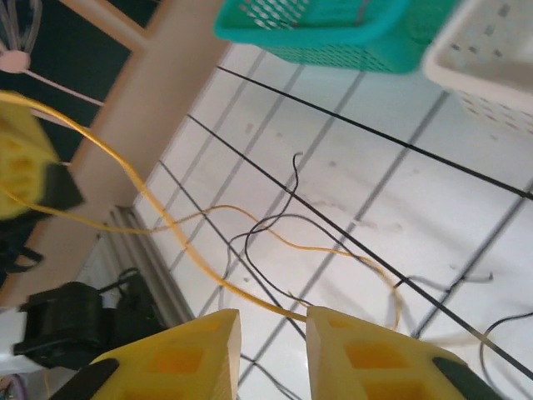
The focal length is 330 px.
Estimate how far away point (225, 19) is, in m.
0.396
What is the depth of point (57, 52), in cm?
51.6
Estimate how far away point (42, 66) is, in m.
0.513
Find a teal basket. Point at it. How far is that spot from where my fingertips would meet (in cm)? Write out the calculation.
Where the fingertips would meet: pixel (273, 324), depth ≈ 9.3 cm
Teal basket: pixel (365, 35), depth ≈ 23.9 cm
Ahead = object depth - fingertip depth = 23.9 - 9.3 = 14.6 cm
Right of the fingertips ≈ 7.0 cm
Down from the fingertips ≈ -15.7 cm
Total distance = sqrt(ahead^2 + right^2 + down^2) = sqrt(14.6^2 + 7.0^2 + (-15.7)^2) = 22.6 cm
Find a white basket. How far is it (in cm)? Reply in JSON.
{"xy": [480, 58], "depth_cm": 24.6}
